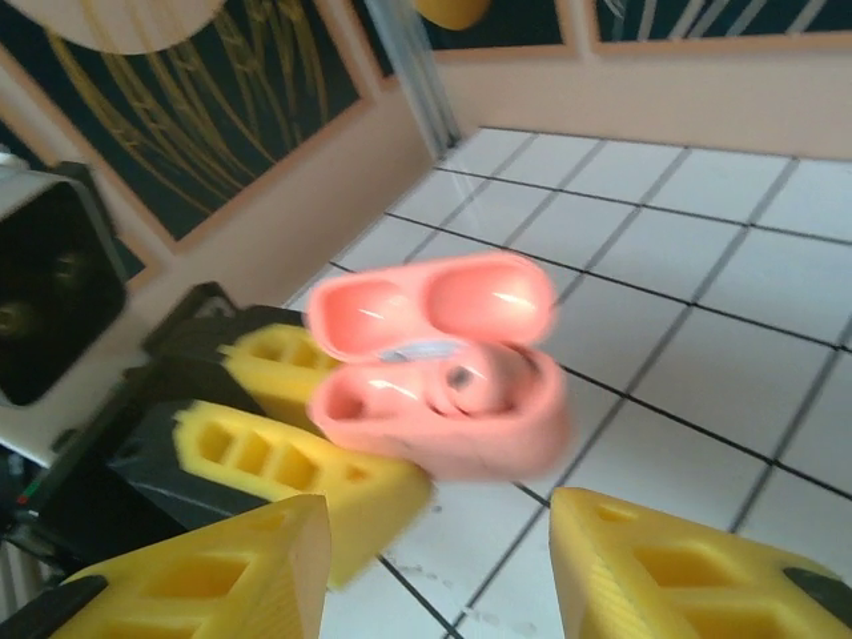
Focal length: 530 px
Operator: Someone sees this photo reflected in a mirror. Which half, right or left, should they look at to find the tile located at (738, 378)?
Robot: Left.
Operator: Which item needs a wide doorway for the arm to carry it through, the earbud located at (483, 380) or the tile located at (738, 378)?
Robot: The tile.
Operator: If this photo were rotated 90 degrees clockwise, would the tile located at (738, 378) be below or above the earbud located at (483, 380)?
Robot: Below.
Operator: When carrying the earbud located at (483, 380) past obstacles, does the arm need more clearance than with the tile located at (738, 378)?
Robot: No.
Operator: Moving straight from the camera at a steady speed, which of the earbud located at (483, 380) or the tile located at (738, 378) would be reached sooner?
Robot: The earbud.
